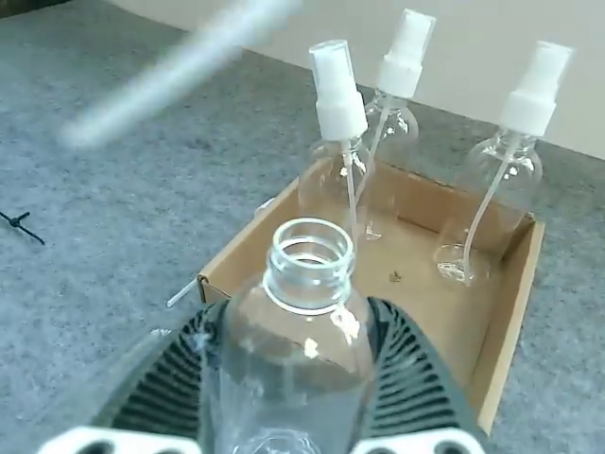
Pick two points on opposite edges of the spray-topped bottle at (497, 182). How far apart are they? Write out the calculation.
Actual size ≈ 14.9 cm
Edge pixels: (460, 281), (551, 43)
Apparent size = √((551 − 460)² + (281 − 43)²) = 255 px
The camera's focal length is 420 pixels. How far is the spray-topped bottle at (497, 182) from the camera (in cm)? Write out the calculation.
Distance from the camera = focal length × actual size ÷ apparent size = 420 × 14.9 ÷ 255 = 24.5 cm
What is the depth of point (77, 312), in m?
0.25
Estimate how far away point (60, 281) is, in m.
0.27
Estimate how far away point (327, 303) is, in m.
0.10
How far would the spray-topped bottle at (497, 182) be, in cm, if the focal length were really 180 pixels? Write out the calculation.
Distance from the camera = focal length × actual size ÷ apparent size = 180 × 14.9 ÷ 255 = 10.5 cm
